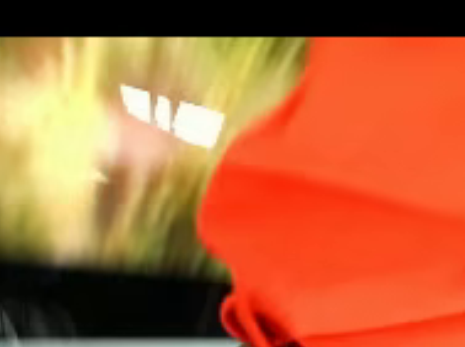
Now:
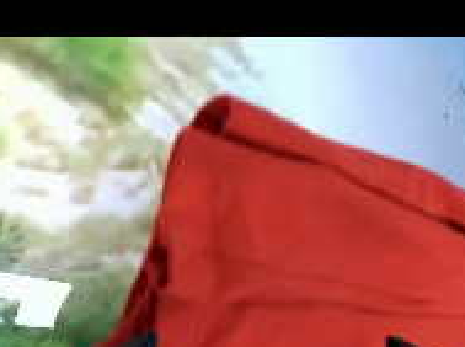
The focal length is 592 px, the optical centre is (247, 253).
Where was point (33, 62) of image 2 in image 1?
out of view
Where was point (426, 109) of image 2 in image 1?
out of view
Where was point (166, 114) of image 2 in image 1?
out of view
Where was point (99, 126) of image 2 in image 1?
out of view
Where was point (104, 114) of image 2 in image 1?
out of view
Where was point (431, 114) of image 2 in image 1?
out of view
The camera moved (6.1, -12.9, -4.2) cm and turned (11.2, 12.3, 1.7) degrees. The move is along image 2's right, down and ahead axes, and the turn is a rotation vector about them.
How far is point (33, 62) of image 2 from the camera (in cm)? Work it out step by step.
In image 1: out of view, so can't triangulate
Estimated depth: about 16.3 cm
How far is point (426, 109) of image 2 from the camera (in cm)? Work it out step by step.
In image 1: out of view, so can't triangulate
Estimated depth: about 29.5 cm
